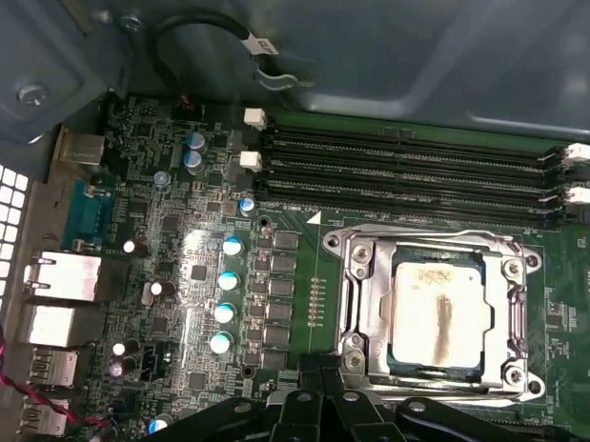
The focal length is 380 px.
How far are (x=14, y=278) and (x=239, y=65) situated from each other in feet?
0.38

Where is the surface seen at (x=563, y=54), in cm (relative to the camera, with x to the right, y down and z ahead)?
(9.4, -5.8, 13.2)

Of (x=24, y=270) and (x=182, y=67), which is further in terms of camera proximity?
(x=182, y=67)

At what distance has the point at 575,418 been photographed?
0.537 feet

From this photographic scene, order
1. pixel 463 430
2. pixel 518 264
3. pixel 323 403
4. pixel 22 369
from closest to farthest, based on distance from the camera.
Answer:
1. pixel 463 430
2. pixel 323 403
3. pixel 22 369
4. pixel 518 264

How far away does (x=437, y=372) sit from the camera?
0.530 ft

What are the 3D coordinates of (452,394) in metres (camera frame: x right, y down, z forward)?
(0.067, 0.074, 0.159)

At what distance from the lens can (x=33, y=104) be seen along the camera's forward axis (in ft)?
0.37

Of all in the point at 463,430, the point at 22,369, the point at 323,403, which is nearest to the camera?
the point at 463,430

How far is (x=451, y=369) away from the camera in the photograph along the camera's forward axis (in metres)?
0.16

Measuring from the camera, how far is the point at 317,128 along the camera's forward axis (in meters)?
0.18

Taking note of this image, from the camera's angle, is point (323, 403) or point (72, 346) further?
point (72, 346)

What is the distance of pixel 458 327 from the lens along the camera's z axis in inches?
6.34

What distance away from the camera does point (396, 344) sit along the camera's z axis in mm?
159

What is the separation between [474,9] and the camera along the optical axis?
11.7cm

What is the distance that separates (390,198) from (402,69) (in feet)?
0.18

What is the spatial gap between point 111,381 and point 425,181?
0.17 metres

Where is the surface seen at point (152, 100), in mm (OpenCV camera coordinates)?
(-69, -58, 183)

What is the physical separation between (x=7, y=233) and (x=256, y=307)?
96mm

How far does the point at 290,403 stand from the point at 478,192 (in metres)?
0.13

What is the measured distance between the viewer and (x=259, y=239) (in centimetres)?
17.2

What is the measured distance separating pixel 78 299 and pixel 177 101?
0.304ft
